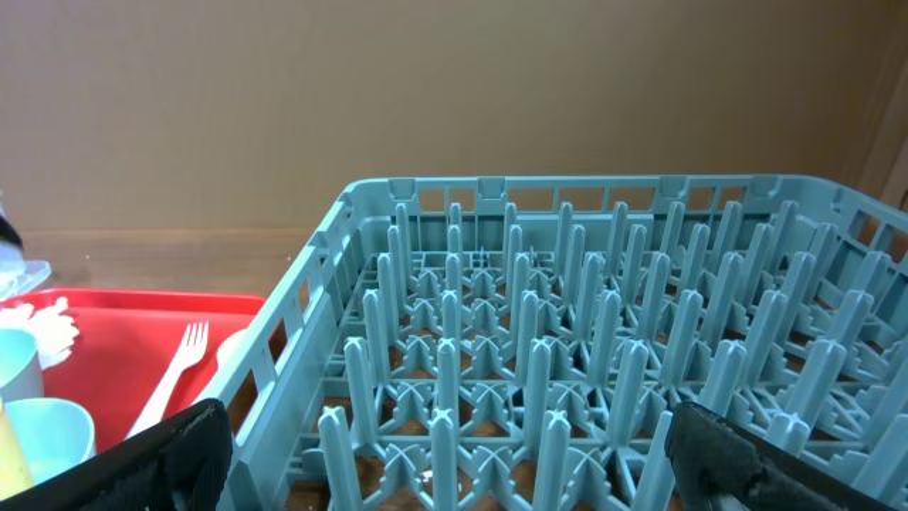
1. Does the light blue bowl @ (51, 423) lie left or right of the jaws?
Left, as far as I can tell.
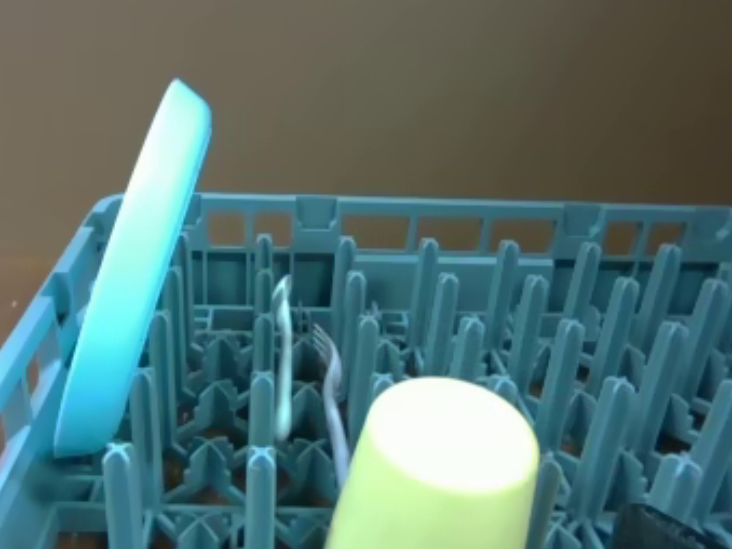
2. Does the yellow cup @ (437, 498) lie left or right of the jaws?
Right, as far as I can tell.
